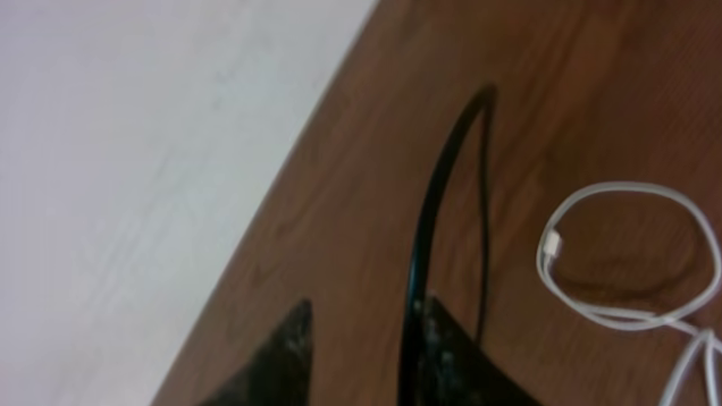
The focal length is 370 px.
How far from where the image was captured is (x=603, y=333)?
257 millimetres

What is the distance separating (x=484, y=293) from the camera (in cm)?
31.9

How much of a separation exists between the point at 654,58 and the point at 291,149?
42.5cm

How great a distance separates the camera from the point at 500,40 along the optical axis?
38.0cm

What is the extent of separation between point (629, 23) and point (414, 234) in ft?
0.847

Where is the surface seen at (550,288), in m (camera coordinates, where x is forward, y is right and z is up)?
(0.287, 0.147, -0.067)

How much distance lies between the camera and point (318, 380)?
411 millimetres

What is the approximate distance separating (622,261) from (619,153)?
83mm

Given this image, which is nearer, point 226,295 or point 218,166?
point 218,166

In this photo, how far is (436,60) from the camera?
429 millimetres

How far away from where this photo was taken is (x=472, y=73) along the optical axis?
39.1cm

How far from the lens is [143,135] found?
0.428m

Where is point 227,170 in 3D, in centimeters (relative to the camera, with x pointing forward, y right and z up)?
(50.6, -18.4, 4.5)

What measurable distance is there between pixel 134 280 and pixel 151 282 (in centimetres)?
2.2

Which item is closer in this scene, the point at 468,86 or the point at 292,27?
the point at 468,86

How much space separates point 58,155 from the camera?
1.282 feet

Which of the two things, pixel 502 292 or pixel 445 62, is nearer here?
pixel 502 292
